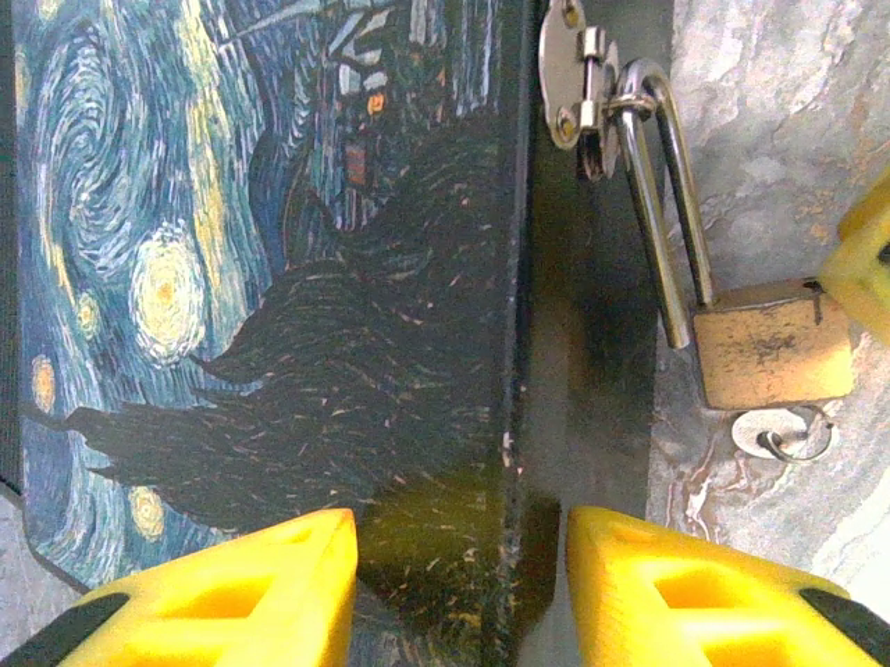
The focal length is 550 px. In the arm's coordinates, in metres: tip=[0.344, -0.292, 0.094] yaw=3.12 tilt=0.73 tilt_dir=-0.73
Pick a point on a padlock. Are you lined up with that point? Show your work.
Padlock: pixel (772, 343)
Spot straight below the gripper: (459, 539)
Error right in the picture ~ 0.042 m
Error up in the picture ~ 0.032 m
Picture right, in the arm's axes = (cos(yaw), sin(yaw)) = (cos(3.12), sin(3.12)) = (-1.000, 0.022)
Picture up, in the arm's axes = (-sin(yaw), cos(yaw)) = (-0.022, -1.000)
Move = error right * picture right + error up * picture up = 0.042 * (-1.000, 0.022) + 0.032 * (-0.022, -1.000) = (-0.043, -0.031) m
Target = tip + move = (0.344, -0.292) + (-0.043, -0.031) = (0.301, -0.323) m
Length of the move = sqrt((-0.043)**2 + (-0.031)**2) = 0.053 m
Lined up (within 0.02 m)? 0.053 >= 0.02, so no
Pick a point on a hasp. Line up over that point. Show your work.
Hasp: pixel (570, 71)
Spot straight below the gripper: (459, 539)
Error right in the picture ~ 0.022 m
Error up in the picture ~ 0.072 m
Picture right, in the arm's axes = (cos(yaw), sin(yaw)) = (cos(3.12), sin(3.12)) = (-1.000, 0.022)
Picture up, in the arm's axes = (-sin(yaw), cos(yaw)) = (-0.022, -1.000)
Move = error right * picture right + error up * picture up = 0.022 * (-1.000, 0.022) + 0.072 * (-0.022, -1.000) = (-0.024, -0.072) m
Target = tip + move = (0.344, -0.292) + (-0.024, -0.072) = (0.320, -0.364) m
Length of the move = sqrt((-0.024)**2 + (-0.072)**2) = 0.076 m
Already lined up (within 0.02 m)? 0.076 >= 0.02, so no
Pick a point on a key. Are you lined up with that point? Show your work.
Key: pixel (765, 435)
Spot straight below the gripper: (459, 539)
Error right in the picture ~ 0.039 m
Error up in the picture ~ 0.010 m
Picture right, in the arm's axes = (cos(yaw), sin(yaw)) = (cos(3.12), sin(3.12)) = (-1.000, 0.022)
Picture up, in the arm's axes = (-sin(yaw), cos(yaw)) = (-0.022, -1.000)
Move = error right * picture right + error up * picture up = 0.039 * (-1.000, 0.022) + 0.010 * (-0.022, -1.000) = (-0.039, -0.009) m
Target = tip + move = (0.344, -0.292) + (-0.039, -0.009) = (0.305, -0.301) m
Length of the move = sqrt((-0.039)**2 + (-0.009)**2) = 0.040 m
Lined up (within 0.02 m)? 0.040 >= 0.02, so no
